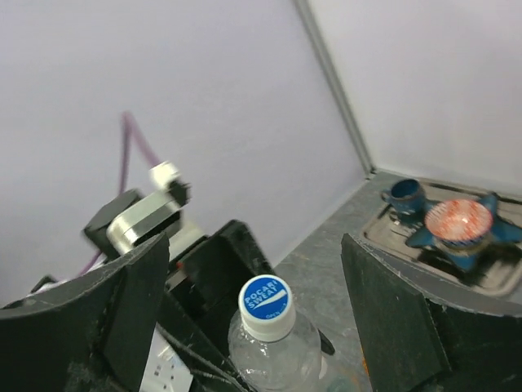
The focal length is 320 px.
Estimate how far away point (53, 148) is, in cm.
65.9
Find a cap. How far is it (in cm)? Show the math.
Location: (267, 309)
Endpoints: (259, 275), (274, 340)
Size in the image = √((274 - 259)² + (340 - 275)²) = 67 px
Actual size ≈ 3.7 cm
Depth = focal length · actual size / size in the image = 320 · 3.7 / 67 = 17.7 cm
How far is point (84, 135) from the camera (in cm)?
67.9
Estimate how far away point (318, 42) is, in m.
0.863
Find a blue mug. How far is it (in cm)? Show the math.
Location: (406, 195)
Endpoints: (397, 182), (413, 214)
Size in the image = √((413 - 397)² + (214 - 182)²) = 36 px
Actual size ≈ 9.3 cm
Depth = focal length · actual size / size in the image = 320 · 9.3 / 36 = 82.7 cm
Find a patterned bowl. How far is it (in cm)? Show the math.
Location: (459, 222)
Endpoints: (441, 202), (480, 242)
Size in the image = √((480 - 441)² + (242 - 202)²) = 56 px
Actual size ≈ 11.8 cm
Depth = focal length · actual size / size in the image = 320 · 11.8 / 56 = 67.4 cm
